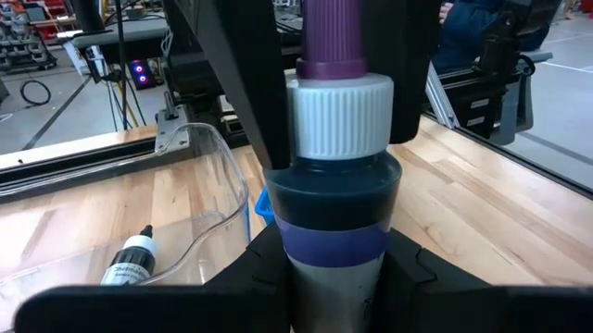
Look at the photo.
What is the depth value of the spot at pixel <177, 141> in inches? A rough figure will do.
roughly 18 inches
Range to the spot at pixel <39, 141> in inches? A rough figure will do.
roughly 98 inches
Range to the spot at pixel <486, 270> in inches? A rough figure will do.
roughly 10 inches
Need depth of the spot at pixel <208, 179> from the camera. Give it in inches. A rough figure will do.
roughly 16 inches
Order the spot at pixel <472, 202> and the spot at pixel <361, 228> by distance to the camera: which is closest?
the spot at pixel <361, 228>
